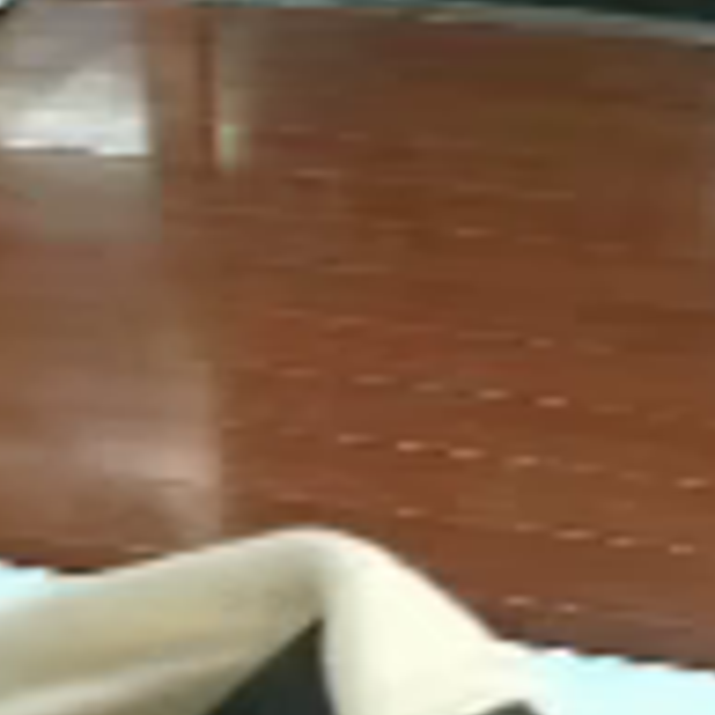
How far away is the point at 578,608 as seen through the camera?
0.958m

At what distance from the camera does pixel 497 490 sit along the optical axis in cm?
103.5

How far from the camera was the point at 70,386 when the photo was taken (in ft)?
3.647

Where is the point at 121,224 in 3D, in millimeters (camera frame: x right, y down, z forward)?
(-177, -100, 1263)

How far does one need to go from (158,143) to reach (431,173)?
0.729 feet

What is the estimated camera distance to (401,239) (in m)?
1.245

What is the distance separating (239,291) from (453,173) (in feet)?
0.726

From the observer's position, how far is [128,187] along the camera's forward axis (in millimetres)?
1303

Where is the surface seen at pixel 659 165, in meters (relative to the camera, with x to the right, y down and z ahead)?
(0.238, -0.151, 1.329)

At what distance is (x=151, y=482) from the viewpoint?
104.0 centimetres

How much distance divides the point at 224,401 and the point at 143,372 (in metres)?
0.064

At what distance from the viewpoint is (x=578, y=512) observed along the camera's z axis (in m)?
1.019

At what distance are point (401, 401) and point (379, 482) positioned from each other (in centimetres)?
7.8

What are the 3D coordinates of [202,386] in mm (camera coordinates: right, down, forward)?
(-102, 19, 1112)

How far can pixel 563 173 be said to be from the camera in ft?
4.320

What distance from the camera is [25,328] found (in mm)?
1162

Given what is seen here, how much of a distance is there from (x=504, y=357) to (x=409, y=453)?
0.118 meters

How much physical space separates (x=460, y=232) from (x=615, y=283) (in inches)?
4.94
